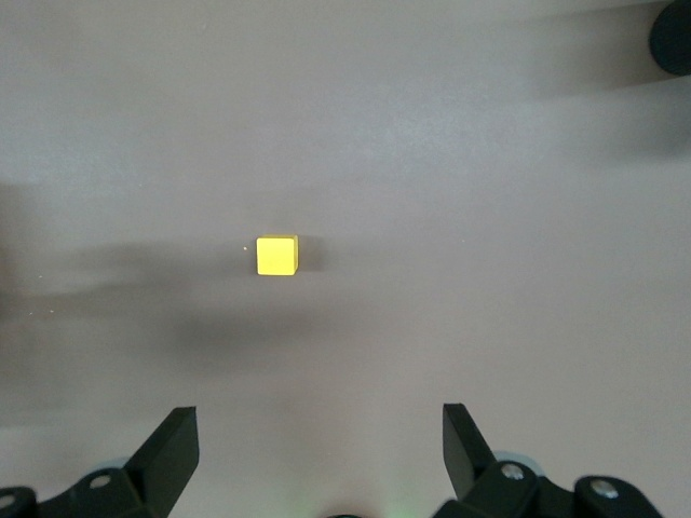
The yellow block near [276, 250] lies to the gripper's left.
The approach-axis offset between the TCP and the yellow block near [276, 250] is 39.1 cm.
